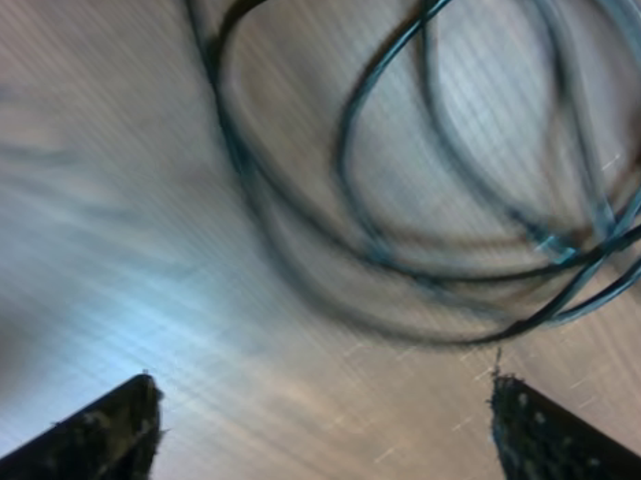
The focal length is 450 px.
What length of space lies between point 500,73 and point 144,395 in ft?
0.52

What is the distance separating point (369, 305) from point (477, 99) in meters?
0.09

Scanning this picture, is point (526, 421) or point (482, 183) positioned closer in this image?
point (526, 421)

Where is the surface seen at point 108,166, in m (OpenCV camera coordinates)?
(-0.081, -0.028, 0.173)

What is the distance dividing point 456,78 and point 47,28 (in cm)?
14.7

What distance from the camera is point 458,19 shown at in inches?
6.20

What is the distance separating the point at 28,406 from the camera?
0.679ft

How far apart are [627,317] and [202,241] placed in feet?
0.62

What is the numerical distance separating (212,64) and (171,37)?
17mm

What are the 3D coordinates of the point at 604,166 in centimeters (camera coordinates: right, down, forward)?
(11.4, -3.0, 17.4)

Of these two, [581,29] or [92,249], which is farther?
[92,249]

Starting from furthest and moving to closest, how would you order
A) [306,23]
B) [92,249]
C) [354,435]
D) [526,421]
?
1. [354,435]
2. [92,249]
3. [306,23]
4. [526,421]

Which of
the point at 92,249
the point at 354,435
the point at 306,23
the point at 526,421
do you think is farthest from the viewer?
the point at 354,435

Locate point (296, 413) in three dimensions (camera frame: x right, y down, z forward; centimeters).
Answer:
(-1.1, 8.2, 21.0)

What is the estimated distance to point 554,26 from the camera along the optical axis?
0.520 feet

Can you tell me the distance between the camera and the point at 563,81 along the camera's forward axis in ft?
0.54

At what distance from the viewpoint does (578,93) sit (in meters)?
0.17

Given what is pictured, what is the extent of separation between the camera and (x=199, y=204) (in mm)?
178

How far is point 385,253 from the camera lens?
0.18 meters

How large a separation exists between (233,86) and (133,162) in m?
0.05

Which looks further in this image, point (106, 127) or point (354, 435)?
point (354, 435)

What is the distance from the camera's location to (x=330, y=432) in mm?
214

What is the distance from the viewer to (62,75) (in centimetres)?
16.2
